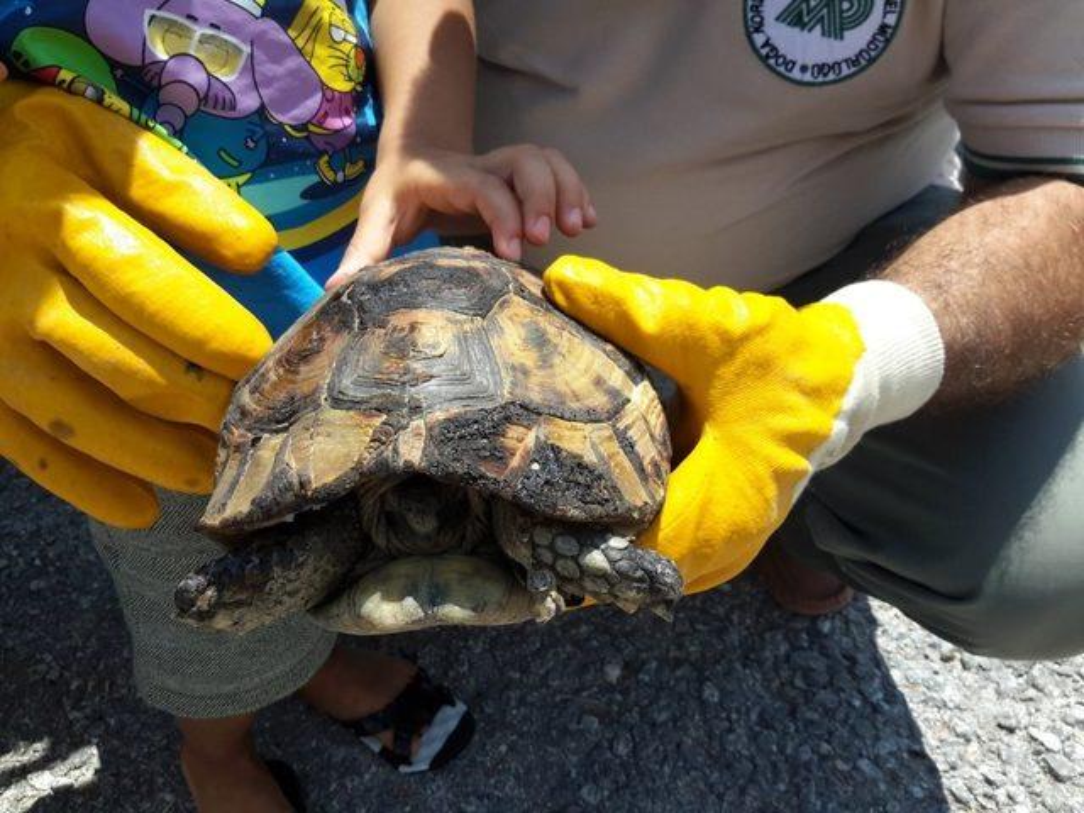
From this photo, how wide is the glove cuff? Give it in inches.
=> 3.2 inches.
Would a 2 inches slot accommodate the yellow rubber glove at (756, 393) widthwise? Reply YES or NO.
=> NO.
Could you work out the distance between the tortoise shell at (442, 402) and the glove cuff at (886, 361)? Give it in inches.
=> 7.6 inches.
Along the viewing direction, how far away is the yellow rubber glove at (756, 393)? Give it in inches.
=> 25.9 inches.
